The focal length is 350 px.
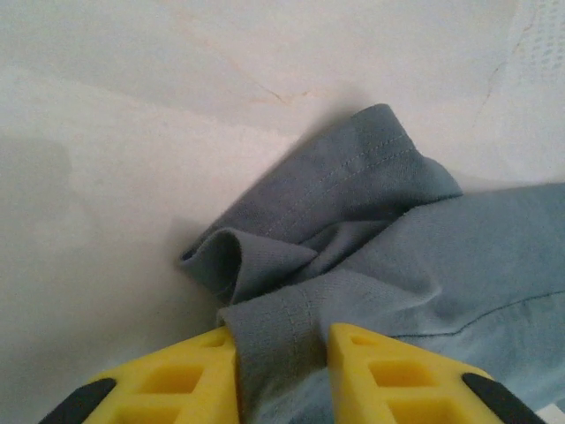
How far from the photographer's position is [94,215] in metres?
0.089

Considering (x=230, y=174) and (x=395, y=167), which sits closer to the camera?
(x=230, y=174)

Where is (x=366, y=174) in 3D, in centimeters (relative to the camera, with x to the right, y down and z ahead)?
(3.3, -1.5, 13.9)

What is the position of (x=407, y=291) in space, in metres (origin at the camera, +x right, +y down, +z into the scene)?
(0.047, 0.030, 0.131)

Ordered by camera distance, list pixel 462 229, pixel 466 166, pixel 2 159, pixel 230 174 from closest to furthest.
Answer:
pixel 2 159 < pixel 230 174 < pixel 462 229 < pixel 466 166

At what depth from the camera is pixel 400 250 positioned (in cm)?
13.6

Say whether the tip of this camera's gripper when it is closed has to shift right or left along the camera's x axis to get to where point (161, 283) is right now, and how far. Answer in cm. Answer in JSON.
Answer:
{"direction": "left", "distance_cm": 3.7}

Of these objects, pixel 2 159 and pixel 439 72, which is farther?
pixel 439 72

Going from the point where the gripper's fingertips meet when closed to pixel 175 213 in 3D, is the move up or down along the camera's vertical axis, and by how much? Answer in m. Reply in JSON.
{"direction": "up", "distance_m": 0.034}

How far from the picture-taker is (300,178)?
126 mm

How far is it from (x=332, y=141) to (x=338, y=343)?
0.078 meters

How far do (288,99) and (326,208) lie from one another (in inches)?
1.67

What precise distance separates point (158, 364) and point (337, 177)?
0.090m

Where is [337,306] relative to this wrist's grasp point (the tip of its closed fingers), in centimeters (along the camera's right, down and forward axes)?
(1.4, -0.7, 0.7)

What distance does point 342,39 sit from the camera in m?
0.141

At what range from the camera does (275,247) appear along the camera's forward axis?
0.103m

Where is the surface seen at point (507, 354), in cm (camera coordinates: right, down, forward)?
(12.1, 7.7, 18.5)

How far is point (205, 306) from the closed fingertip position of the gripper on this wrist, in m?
0.032

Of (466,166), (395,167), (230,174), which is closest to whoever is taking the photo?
(230,174)

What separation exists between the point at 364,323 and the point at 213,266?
0.053m

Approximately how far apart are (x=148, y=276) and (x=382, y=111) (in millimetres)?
103

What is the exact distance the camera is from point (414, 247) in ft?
0.467

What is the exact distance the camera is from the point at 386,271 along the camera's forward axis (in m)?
0.128

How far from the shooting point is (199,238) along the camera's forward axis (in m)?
0.107

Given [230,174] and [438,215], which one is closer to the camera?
[230,174]

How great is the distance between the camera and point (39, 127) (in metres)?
0.081

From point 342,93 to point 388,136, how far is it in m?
0.026
